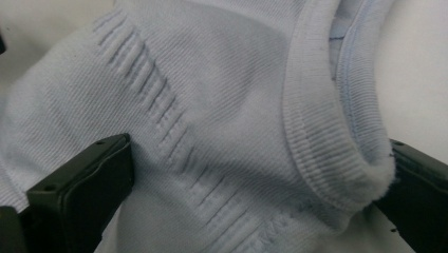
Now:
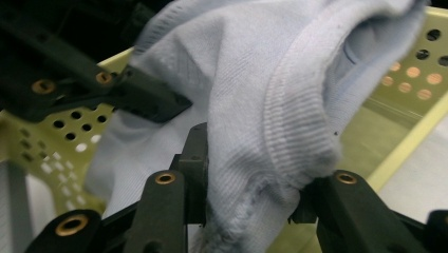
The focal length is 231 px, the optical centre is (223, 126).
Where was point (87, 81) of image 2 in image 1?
out of view
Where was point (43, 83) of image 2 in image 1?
out of view
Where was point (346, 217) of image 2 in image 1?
on the gripper
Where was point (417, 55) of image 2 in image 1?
out of view
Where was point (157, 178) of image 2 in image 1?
out of view
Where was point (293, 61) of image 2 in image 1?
moved
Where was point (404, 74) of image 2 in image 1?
out of view
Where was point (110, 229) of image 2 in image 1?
on the gripper
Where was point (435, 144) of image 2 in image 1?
out of view
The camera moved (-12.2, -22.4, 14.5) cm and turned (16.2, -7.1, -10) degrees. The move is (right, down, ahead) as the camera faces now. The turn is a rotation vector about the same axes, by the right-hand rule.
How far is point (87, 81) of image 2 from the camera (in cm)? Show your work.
Match in image 1: out of view, so can't triangulate
Estimated depth ≈ 9.5 cm
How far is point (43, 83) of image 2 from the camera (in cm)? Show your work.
Match in image 1: out of view, so can't triangulate
Estimated depth ≈ 9.1 cm
